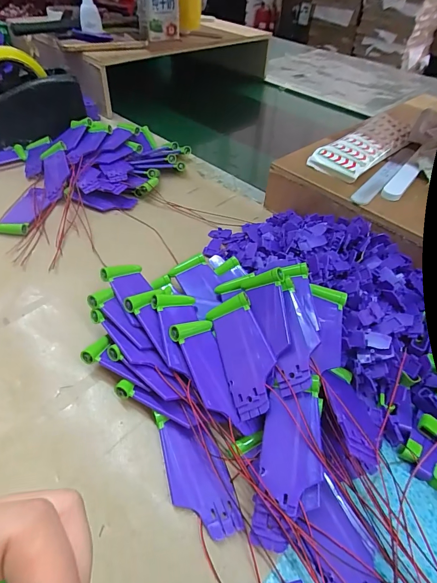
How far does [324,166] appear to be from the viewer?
0.40 metres

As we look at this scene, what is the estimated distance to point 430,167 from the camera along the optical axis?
1.280 ft

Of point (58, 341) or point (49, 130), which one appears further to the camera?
point (49, 130)

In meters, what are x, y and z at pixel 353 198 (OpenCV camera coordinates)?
(0.139, -0.096, 0.358)

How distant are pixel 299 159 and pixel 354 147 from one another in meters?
0.06

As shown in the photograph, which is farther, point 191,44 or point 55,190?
point 191,44

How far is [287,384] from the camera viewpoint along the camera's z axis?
234 millimetres

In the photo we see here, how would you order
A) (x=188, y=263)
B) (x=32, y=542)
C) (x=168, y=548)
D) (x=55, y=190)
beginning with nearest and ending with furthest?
(x=32, y=542) → (x=168, y=548) → (x=188, y=263) → (x=55, y=190)

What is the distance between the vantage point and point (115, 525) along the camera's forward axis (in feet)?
0.69

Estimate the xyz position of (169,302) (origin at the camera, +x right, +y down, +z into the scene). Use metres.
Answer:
(-0.040, 0.009, 0.279)

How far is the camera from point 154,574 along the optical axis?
196 mm

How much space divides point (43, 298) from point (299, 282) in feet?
0.78

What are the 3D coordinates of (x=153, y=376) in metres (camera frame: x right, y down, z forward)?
(-0.047, 0.062, 0.253)

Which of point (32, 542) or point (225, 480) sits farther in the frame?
point (225, 480)

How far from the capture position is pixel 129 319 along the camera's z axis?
0.27 metres

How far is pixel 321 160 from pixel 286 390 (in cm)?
27.8

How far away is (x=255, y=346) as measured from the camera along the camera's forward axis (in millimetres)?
248

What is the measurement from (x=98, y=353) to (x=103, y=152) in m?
0.32

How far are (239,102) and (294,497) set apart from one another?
2.643 feet

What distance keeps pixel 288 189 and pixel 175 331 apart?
0.887 feet

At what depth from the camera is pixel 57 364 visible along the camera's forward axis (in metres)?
0.28

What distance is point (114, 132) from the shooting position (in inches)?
19.46

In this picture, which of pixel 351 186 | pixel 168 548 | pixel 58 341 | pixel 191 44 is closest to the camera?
pixel 168 548
